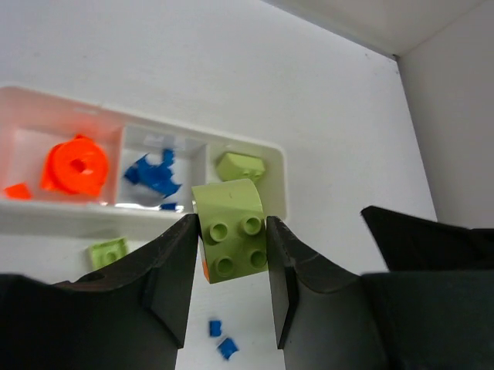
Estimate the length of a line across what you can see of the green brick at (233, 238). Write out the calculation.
Actual span ≈ 4.7 cm
Edges: (225, 182), (239, 277)
Span in pixels = √((239 - 225)² + (277 - 182)²) = 96 px
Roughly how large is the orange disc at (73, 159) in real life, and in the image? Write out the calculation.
Actual span ≈ 4.9 cm
Edges: (59, 145), (101, 187)
Span in pixels = √((101 - 59)² + (187 - 145)²) = 59 px
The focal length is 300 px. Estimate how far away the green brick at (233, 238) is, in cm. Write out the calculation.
Depth = focal length × actual span / span in pixels = 300 × 4.7 / 96 = 14.7 cm
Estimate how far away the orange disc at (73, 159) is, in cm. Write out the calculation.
Depth = focal length × actual span / span in pixels = 300 × 4.9 / 59 = 24.9 cm
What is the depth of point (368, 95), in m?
0.588
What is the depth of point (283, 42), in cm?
50.2
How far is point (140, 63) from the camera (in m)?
0.358
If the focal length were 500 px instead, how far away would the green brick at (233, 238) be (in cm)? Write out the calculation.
Depth = focal length × actual span / span in pixels = 500 × 4.7 / 96 = 24.5 cm
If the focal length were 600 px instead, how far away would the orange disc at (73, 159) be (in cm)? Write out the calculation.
Depth = focal length × actual span / span in pixels = 600 × 4.9 / 59 = 49.8 cm
